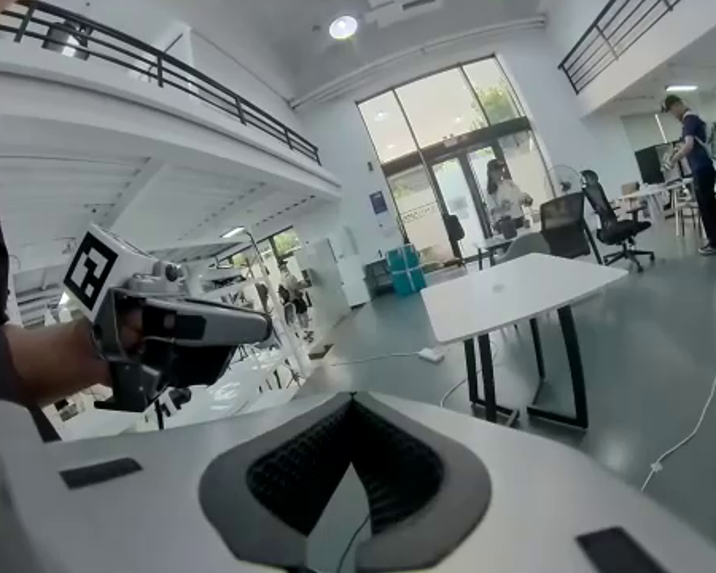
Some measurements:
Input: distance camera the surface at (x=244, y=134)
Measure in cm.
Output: 216
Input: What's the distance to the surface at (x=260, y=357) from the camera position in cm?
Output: 262
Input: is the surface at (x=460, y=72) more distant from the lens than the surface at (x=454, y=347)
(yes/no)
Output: Yes
